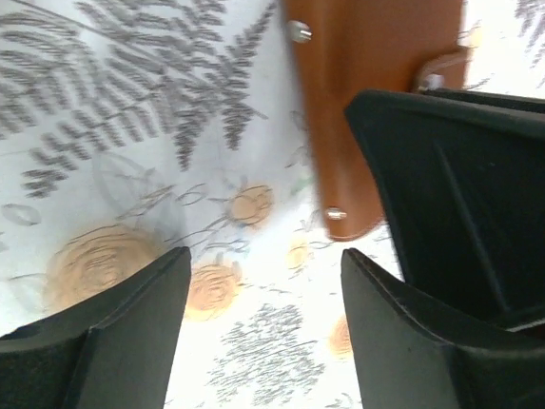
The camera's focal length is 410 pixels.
In the actual world, the spot at (65, 170) is how far from the spot at (267, 314)? [cm] Digits only.
10.9
How far back is the spot at (157, 223) relative to the spot at (65, 170), as seen by the camera? [cm] Digits only.
2.3
What depth would a depth sensor at the camera report for the spot at (518, 204)? [cm] Digits only.
9.8
Does the spot at (61, 22) fall at a range of less than 6 centimeters from the camera?
nope
Any idea how far the spot at (320, 131) is from the spot at (61, 22)? [cm] Digits only.
9.1
Depth to the spot at (267, 314), please. [cm] Digits only.
18.8
